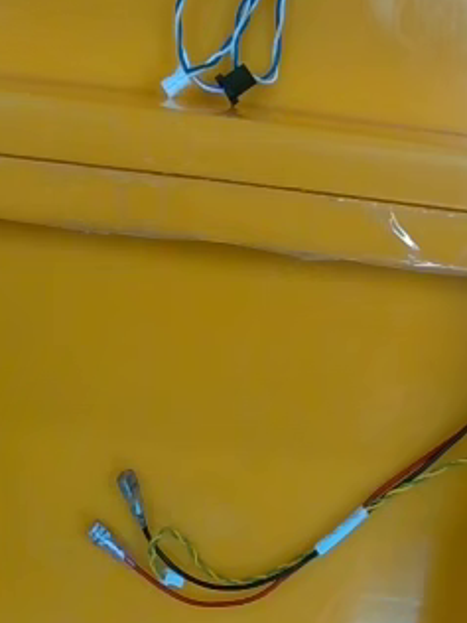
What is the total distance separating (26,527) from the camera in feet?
0.937

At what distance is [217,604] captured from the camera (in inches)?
11.70

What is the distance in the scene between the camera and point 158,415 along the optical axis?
0.279 metres

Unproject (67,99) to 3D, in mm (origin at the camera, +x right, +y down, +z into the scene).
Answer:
(-41, -52, 191)

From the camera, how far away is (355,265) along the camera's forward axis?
0.271 meters

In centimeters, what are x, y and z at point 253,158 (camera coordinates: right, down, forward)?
(0.5, -3.8, 19.5)

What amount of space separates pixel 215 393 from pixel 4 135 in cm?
12.5

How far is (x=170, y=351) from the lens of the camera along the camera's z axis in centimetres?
27.3

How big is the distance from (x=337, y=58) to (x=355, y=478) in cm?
14.8

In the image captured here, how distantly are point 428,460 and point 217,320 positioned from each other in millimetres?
95

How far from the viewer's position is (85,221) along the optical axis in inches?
7.75

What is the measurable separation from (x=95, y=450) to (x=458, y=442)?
133 mm

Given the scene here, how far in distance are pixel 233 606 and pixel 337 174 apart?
0.181 meters

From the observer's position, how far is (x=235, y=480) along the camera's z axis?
287mm

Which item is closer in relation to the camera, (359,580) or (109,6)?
(109,6)

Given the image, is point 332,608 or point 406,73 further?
point 332,608

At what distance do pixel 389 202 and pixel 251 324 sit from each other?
0.086m

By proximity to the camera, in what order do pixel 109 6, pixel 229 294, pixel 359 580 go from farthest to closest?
pixel 359 580 → pixel 229 294 → pixel 109 6

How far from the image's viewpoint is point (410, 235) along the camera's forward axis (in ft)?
0.666

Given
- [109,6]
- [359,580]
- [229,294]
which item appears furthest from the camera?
[359,580]

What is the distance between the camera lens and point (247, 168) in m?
0.196

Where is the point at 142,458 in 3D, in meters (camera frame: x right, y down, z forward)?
(-0.033, 0.054, 0.282)
